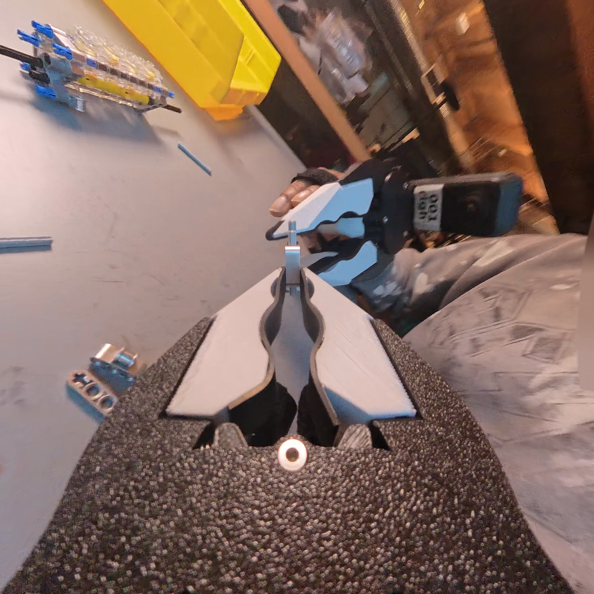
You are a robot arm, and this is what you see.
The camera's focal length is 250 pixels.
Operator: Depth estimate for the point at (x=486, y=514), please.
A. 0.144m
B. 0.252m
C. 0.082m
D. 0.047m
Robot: D.
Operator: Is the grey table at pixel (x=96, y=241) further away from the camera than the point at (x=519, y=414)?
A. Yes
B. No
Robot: B.
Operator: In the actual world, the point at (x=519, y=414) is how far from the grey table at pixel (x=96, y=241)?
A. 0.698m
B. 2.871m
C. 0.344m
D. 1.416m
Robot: C.
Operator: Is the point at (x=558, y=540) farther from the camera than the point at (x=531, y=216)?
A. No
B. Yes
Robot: A.
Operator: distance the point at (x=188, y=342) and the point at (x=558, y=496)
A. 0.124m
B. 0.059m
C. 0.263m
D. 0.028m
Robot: C.
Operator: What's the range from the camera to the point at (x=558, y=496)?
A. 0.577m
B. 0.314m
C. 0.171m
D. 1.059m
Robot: C.
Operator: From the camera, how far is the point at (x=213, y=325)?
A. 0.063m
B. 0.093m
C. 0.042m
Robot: B.
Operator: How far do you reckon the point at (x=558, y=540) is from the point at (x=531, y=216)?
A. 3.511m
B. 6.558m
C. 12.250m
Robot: B.
